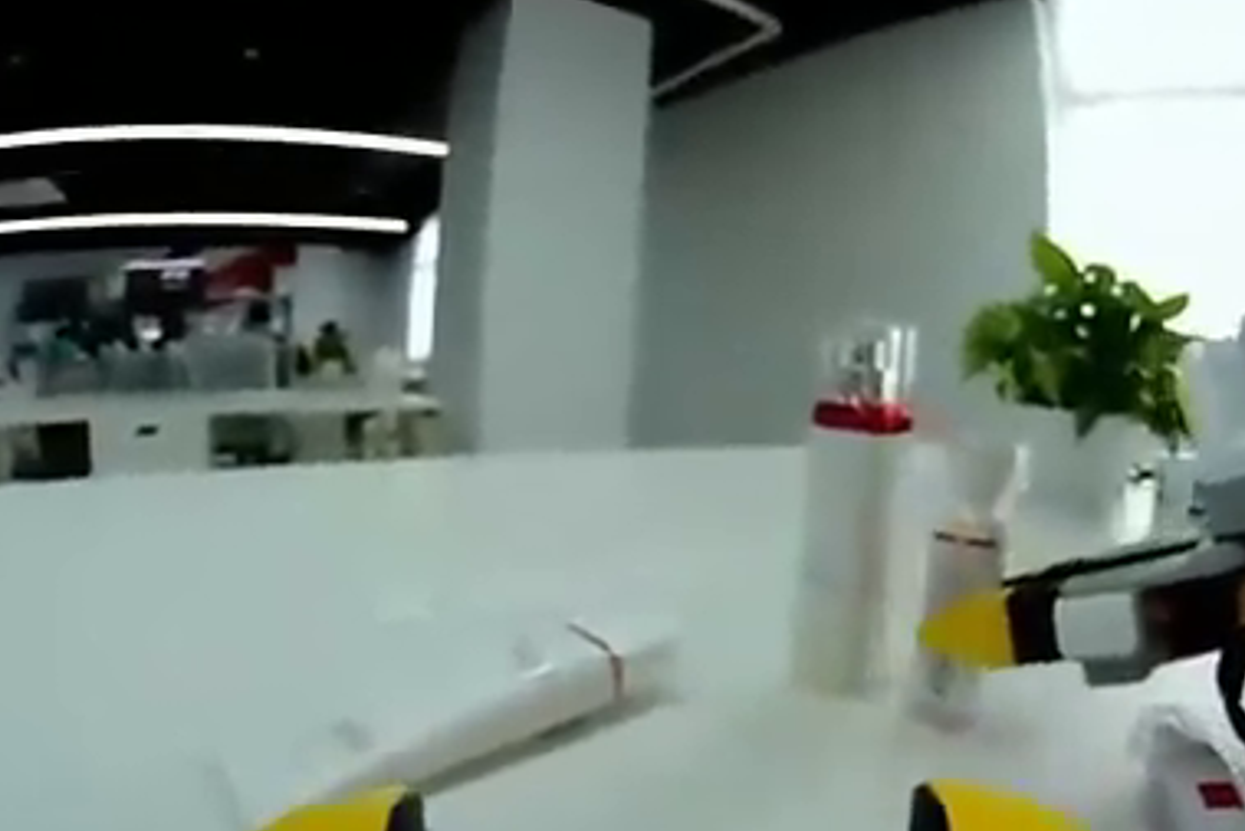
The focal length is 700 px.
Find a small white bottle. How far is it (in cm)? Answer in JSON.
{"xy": [862, 422], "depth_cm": 28.6}
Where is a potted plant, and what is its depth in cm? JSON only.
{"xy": [1082, 353], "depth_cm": 75.7}
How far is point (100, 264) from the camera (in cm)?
359.3
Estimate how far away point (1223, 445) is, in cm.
15.6
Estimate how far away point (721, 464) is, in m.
1.049
